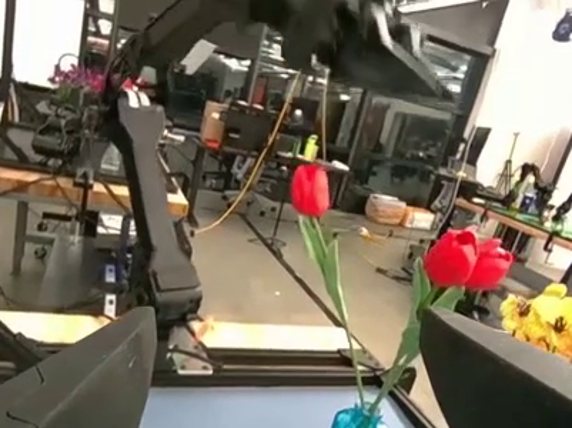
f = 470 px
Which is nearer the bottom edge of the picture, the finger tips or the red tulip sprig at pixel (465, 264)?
The finger tips
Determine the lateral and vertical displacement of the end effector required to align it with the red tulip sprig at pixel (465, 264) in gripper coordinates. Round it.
Right 14 centimeters, down 7 centimeters
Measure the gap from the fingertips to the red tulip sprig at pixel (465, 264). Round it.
About 25 centimeters
